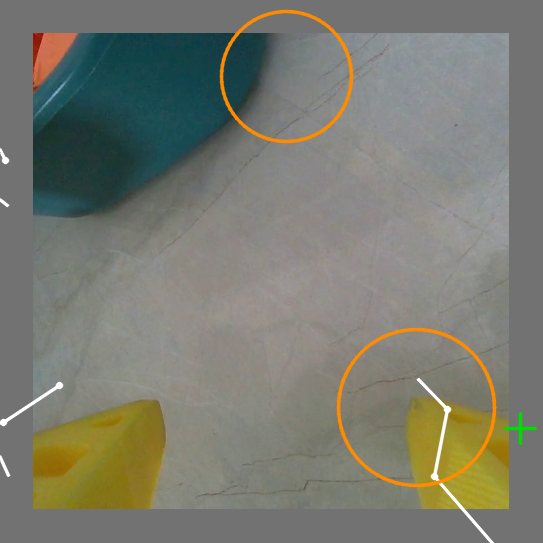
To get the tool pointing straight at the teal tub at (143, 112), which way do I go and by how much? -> Needs 42mm to the left and 64mm up to point at the teal tub at (143, 112).
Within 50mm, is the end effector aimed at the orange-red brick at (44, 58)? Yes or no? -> no
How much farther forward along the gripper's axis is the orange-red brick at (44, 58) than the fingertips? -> 109mm more.
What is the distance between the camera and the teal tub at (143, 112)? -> About 116mm.
